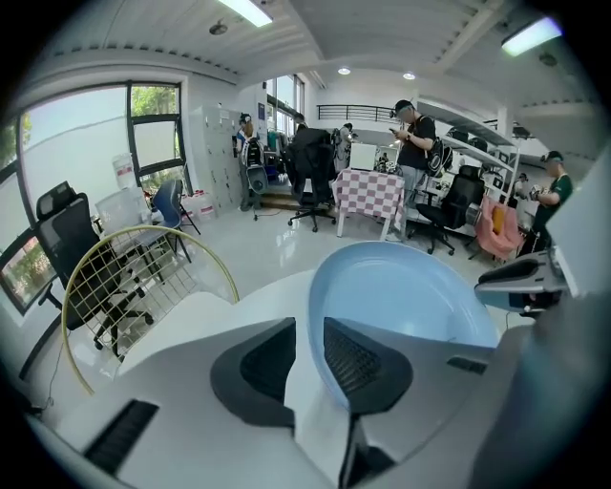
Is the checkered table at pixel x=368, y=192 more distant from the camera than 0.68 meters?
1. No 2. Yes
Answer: 2
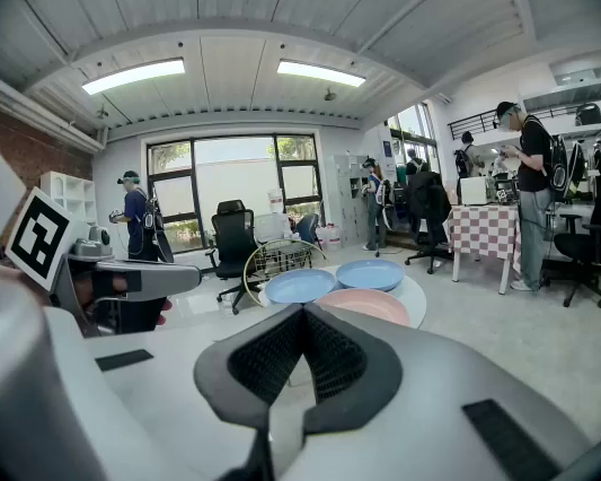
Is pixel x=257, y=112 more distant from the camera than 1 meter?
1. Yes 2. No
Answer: 1
